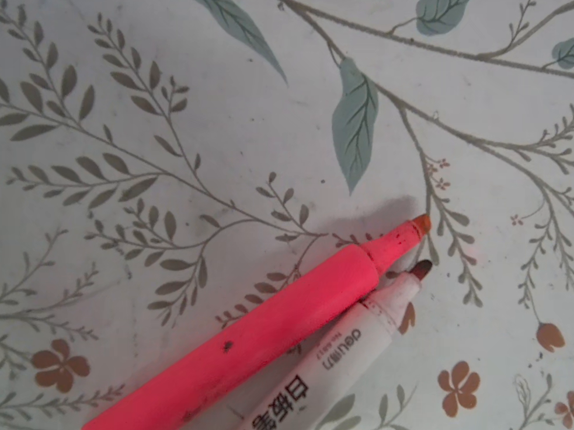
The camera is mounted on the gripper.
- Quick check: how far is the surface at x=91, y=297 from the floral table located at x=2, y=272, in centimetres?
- Estimated: 2.5 centimetres.
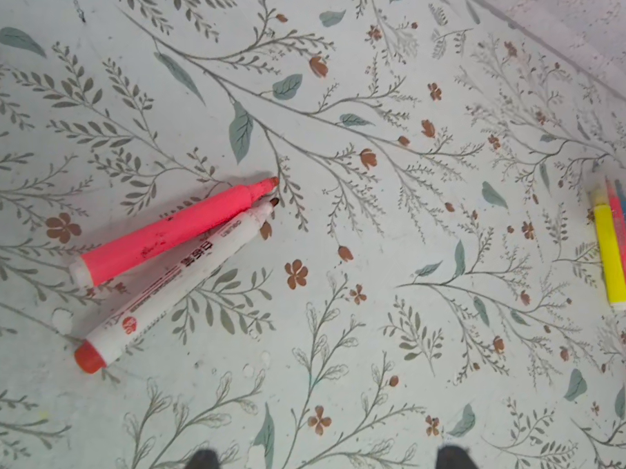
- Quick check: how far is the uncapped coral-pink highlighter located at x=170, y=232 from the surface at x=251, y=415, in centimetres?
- Estimated: 10.1 centimetres.
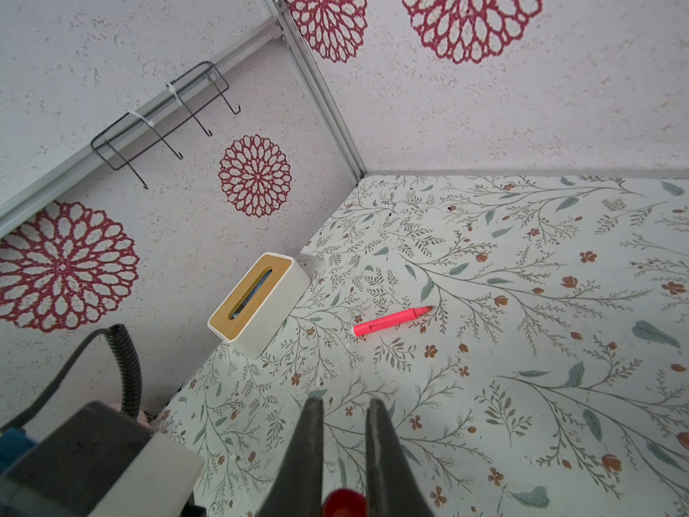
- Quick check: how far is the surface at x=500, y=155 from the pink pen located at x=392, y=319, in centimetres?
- Estimated: 35.9 centimetres.
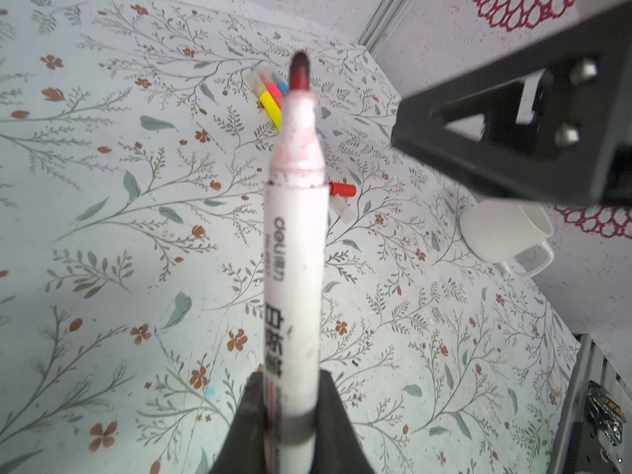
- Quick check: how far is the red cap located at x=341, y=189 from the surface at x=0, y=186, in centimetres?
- Estimated: 30.8 centimetres.
